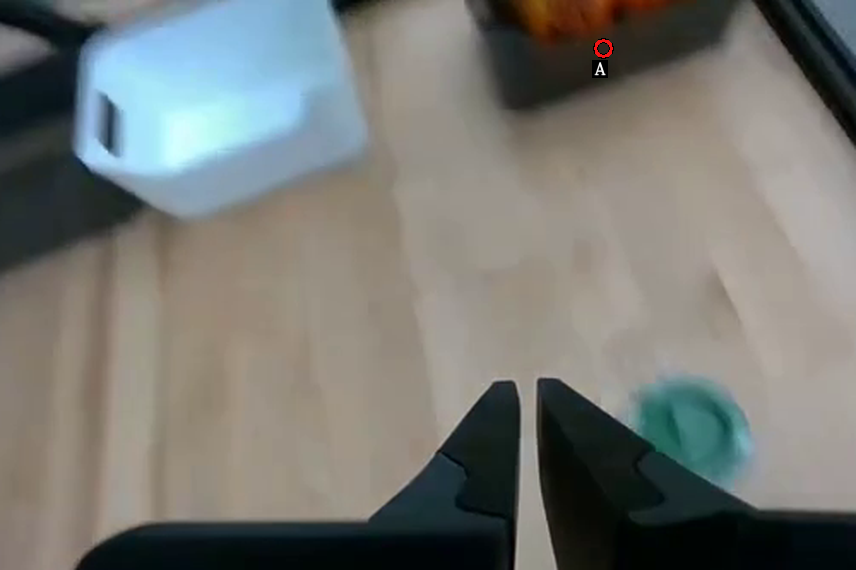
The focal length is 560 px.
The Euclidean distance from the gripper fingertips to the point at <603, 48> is 33.8cm.
